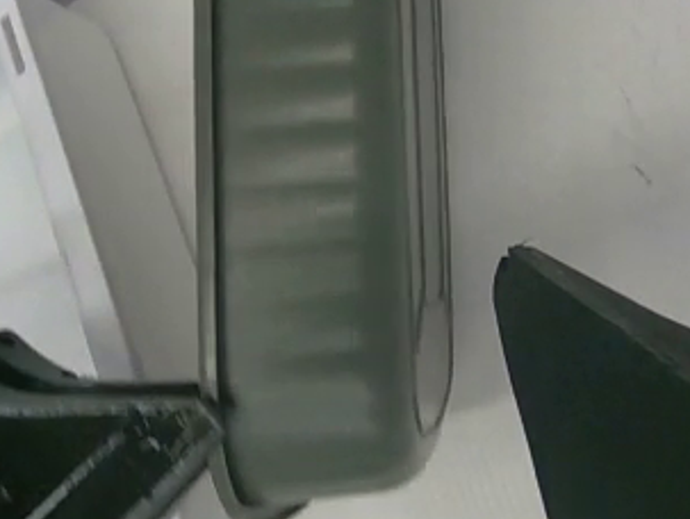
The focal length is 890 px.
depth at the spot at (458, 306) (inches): 19.5
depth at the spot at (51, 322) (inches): 24.4
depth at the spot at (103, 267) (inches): 16.7
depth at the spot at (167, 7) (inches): 23.1
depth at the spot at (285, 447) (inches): 11.1
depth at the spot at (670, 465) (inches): 3.8
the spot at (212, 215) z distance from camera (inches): 10.9
